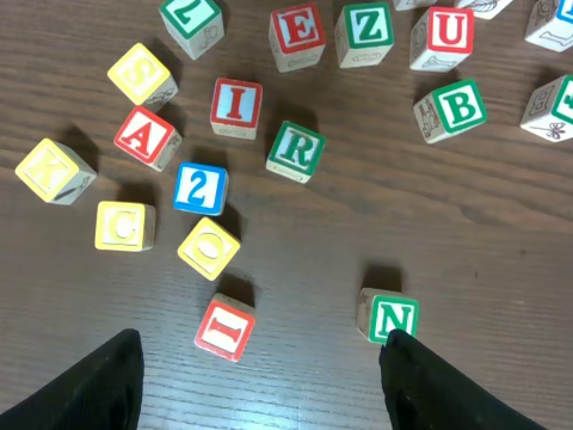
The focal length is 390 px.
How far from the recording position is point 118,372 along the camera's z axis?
0.077 m

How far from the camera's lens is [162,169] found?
265 millimetres

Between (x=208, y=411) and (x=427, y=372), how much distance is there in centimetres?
23.4

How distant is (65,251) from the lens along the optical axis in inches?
10.22

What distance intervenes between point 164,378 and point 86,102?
201 mm

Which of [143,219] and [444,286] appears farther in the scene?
[444,286]

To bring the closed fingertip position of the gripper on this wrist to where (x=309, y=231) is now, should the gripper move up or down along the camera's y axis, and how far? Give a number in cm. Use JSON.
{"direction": "up", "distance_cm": 2.2}

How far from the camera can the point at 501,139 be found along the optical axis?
0.953 ft

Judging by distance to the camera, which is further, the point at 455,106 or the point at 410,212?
the point at 410,212

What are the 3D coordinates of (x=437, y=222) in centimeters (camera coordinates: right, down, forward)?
(10.7, 0.6, 28.4)

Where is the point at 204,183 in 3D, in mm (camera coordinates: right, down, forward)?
(-51, -20, 240)

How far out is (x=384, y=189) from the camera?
0.281 m

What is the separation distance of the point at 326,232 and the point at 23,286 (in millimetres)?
215

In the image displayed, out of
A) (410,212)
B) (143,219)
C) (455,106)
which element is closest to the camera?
(143,219)

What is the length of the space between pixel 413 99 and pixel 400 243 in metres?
0.104

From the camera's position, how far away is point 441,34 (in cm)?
25.8

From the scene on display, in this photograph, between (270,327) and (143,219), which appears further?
(270,327)

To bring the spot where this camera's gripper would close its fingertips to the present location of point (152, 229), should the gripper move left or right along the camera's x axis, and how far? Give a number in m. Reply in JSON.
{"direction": "left", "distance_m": 0.083}

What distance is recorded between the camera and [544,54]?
0.296m

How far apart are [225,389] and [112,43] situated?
0.257 metres

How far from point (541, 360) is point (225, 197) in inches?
9.96

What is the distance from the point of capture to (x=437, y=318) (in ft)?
0.924

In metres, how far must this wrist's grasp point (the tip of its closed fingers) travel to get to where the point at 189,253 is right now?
0.153

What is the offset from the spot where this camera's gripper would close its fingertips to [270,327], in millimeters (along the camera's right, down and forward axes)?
(-4, 45, 176)

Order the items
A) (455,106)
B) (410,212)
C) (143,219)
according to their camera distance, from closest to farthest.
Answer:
(143,219) → (455,106) → (410,212)

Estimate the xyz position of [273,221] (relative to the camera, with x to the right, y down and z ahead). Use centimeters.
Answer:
(-0.9, 0.5, 27.4)

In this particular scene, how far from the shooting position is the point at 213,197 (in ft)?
0.788
